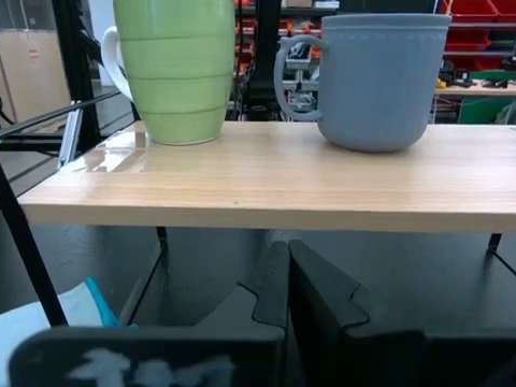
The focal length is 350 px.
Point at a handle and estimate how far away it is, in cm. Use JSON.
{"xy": [113, 74], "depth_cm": 30.7}
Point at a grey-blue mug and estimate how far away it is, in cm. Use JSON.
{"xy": [381, 47], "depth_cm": 22.2}
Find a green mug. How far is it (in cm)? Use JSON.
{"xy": [175, 33], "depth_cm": 23.6}
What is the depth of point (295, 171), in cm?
23.1
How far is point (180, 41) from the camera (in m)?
0.24
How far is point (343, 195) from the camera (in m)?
0.20
